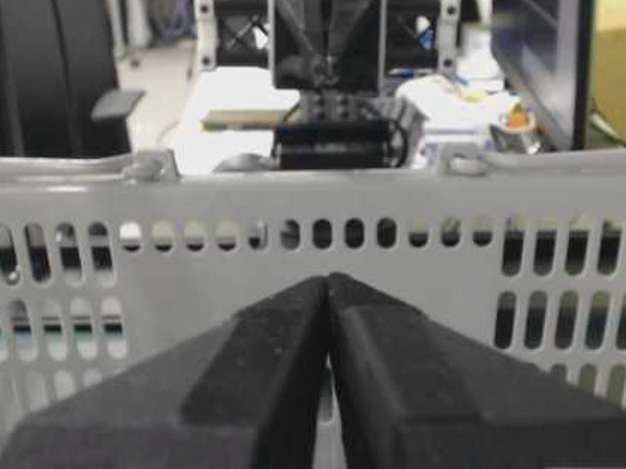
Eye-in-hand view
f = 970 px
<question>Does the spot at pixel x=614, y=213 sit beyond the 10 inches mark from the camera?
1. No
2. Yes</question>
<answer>2</answer>
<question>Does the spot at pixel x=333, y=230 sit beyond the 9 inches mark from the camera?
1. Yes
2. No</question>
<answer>1</answer>
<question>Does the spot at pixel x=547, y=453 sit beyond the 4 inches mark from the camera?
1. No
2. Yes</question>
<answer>1</answer>
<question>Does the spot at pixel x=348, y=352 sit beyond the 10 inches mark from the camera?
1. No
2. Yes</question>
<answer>1</answer>
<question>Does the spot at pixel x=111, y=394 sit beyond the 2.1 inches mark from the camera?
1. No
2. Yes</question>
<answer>2</answer>
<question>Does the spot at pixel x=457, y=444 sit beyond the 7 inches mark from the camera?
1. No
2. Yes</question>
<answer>1</answer>
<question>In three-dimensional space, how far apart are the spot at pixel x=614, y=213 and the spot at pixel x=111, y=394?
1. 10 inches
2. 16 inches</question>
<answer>2</answer>
